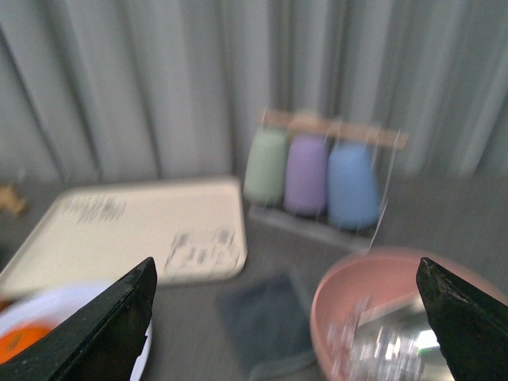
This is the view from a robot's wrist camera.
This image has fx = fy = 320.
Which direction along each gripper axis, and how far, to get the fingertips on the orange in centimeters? left 27.8 cm, down 25.4 cm, forward 15.4 cm
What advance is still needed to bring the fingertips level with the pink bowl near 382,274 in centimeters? approximately 21.0 cm
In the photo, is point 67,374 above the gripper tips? no
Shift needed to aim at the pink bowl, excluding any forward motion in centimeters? right 14.8 cm, down 20.9 cm
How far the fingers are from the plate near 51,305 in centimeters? approximately 44.4 cm
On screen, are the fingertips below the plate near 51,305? no
